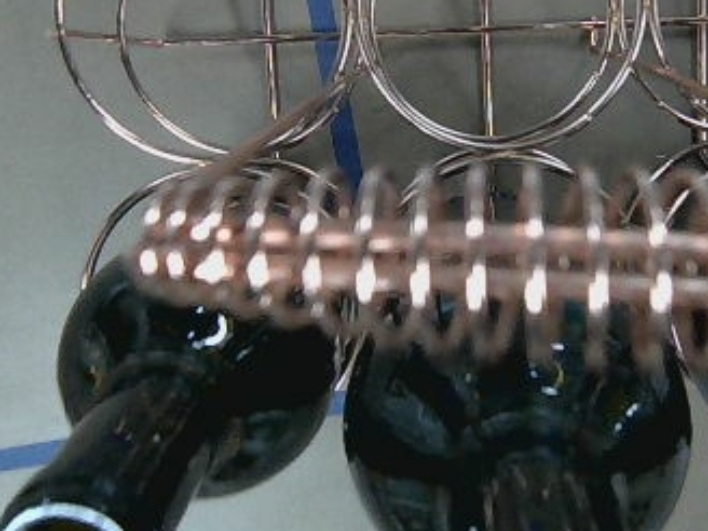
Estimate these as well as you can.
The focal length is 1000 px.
| depth reading for the coiled handle at pixel x=592, y=270 | 4 inches |
| the held bottle at pixel x=519, y=441 depth | 7 inches |
| farther item, the spot at pixel x=121, y=154 vs the spot at pixel x=523, y=450 | the spot at pixel x=121, y=154 |
| camera depth of the spot at pixel x=581, y=352 | 7 inches |
| depth order the spot at pixel x=167, y=63 vs the spot at pixel x=588, y=491 - farther | the spot at pixel x=167, y=63 |
| the spot at pixel x=458, y=70 depth (from camera) | 16 inches |
